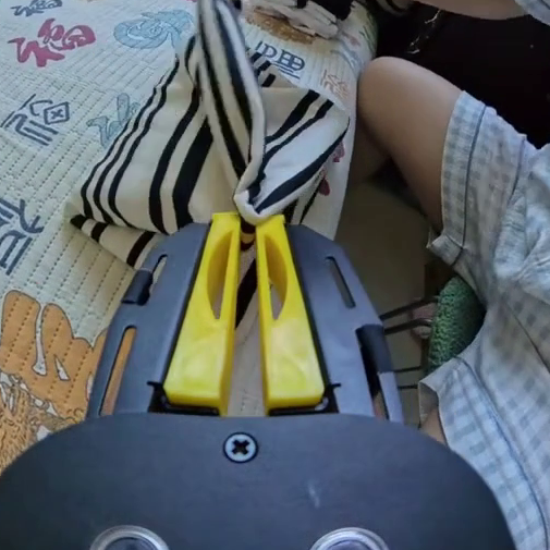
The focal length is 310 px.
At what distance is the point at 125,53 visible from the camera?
27.6cm

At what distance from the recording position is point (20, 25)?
226 mm

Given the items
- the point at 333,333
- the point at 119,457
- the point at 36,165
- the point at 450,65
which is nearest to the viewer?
the point at 119,457

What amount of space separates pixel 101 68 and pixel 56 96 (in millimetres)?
68

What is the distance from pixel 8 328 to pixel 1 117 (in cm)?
21.3

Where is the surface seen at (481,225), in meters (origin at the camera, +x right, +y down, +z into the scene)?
(0.250, -0.046, 0.320)

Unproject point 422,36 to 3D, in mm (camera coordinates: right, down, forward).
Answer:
(371, -536, 530)

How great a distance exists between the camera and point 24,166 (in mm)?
200

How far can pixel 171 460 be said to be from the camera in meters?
0.05

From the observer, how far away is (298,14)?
0.41 meters

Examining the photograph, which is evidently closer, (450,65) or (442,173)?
(442,173)

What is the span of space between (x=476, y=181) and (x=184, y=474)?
40.8cm

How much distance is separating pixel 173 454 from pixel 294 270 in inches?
2.43

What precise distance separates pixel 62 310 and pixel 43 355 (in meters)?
0.04

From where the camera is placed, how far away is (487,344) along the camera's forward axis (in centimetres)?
25.7

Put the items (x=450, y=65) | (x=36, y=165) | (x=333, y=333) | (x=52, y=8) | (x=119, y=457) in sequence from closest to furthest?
(x=119, y=457) → (x=333, y=333) → (x=36, y=165) → (x=52, y=8) → (x=450, y=65)

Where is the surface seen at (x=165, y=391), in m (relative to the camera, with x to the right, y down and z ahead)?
(-0.025, 0.028, 0.068)

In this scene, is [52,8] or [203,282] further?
[52,8]

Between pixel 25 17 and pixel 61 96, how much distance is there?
0.22 m

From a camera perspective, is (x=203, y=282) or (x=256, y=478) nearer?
(x=256, y=478)

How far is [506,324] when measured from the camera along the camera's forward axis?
0.25 metres

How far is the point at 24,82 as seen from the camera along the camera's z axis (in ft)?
0.71

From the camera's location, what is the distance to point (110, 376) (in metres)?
0.07
